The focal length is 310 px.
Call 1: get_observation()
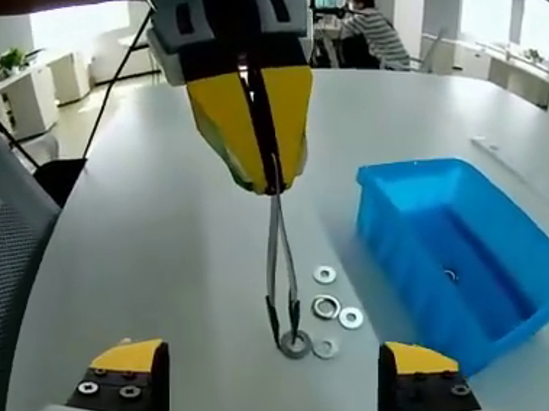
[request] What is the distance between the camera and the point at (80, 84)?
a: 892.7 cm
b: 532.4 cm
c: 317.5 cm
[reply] c: 317.5 cm
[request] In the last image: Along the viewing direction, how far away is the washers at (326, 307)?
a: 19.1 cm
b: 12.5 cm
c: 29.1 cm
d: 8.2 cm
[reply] a: 19.1 cm
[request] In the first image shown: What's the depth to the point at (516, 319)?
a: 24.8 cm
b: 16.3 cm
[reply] b: 16.3 cm
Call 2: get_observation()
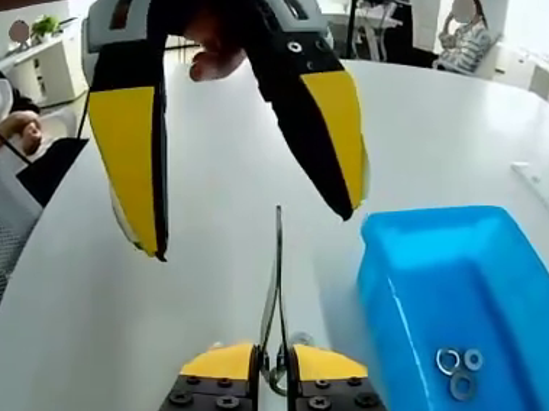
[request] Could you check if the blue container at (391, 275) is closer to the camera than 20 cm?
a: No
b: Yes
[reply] b: Yes
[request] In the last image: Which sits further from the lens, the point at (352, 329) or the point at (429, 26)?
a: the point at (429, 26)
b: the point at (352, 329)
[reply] a: the point at (429, 26)
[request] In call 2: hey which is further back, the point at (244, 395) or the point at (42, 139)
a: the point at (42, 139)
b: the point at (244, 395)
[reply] a: the point at (42, 139)
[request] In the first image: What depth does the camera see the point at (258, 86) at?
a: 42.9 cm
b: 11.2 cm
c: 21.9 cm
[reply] b: 11.2 cm
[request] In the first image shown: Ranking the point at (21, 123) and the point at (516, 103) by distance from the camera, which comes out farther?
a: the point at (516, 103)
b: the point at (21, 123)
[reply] b: the point at (21, 123)
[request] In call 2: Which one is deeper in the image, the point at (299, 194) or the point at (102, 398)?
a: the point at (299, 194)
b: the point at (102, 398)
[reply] a: the point at (299, 194)
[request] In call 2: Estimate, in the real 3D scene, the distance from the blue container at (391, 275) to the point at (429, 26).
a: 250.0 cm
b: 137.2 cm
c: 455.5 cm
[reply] c: 455.5 cm
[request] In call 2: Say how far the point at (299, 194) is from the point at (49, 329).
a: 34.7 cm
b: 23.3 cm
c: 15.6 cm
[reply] b: 23.3 cm
